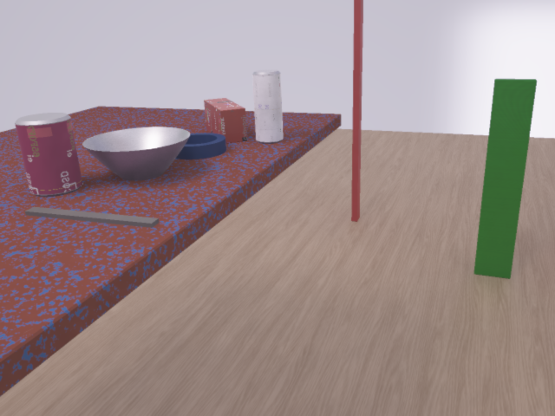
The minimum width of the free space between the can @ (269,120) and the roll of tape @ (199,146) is 67 mm.
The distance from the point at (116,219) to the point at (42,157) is 178 mm.
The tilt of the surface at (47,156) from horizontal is 90°.
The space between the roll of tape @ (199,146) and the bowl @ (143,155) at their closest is 32 mm.
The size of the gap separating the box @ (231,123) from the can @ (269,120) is 19 mm.
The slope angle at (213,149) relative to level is 90°.
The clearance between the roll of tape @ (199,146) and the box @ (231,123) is 16 mm.
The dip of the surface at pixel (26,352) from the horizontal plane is 90°.
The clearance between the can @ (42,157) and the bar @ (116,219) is 52 mm.
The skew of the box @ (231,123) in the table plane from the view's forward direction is 19°.
